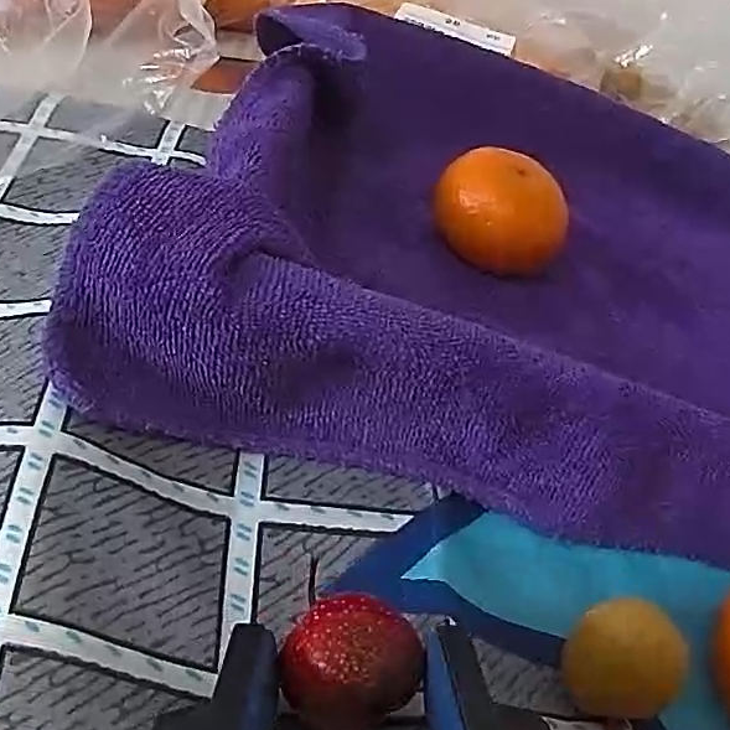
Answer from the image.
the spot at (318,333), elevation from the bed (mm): 30
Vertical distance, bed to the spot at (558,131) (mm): 19
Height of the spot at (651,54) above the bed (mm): 48
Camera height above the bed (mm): 118
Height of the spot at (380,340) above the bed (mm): 31
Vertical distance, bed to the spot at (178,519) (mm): 0
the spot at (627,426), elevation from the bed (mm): 30
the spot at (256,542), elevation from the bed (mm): 0
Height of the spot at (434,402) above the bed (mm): 21
